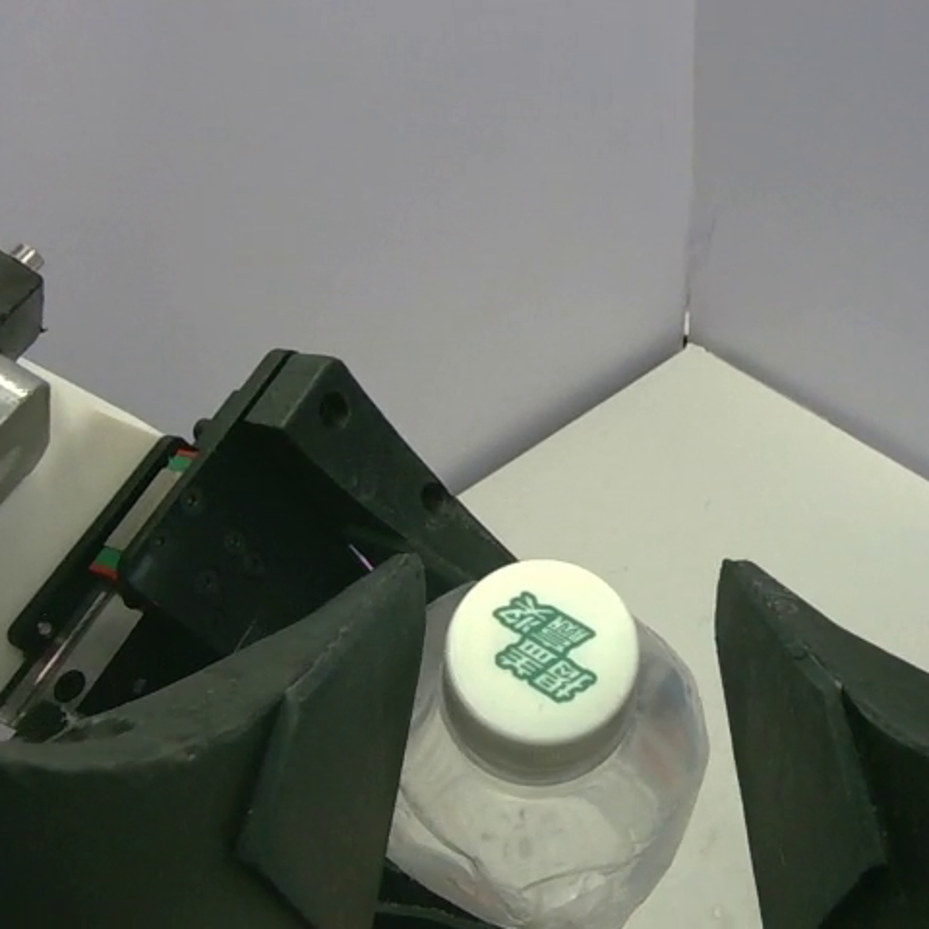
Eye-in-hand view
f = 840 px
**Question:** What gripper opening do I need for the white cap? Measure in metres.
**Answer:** 0.03 m

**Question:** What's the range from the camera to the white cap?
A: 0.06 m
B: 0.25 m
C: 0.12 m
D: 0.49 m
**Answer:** C: 0.12 m

